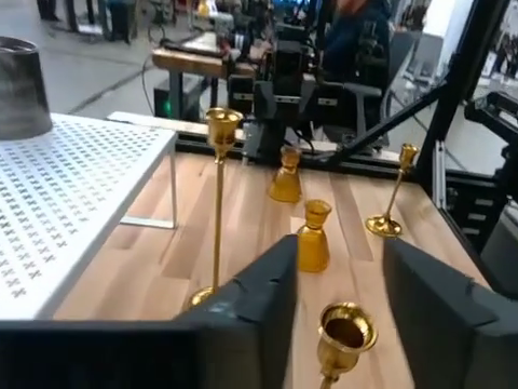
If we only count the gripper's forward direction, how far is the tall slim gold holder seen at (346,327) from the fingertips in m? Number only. 0.065
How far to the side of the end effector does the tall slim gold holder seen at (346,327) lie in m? 0.009 right
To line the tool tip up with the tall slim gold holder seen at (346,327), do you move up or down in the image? down
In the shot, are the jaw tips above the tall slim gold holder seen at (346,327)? yes
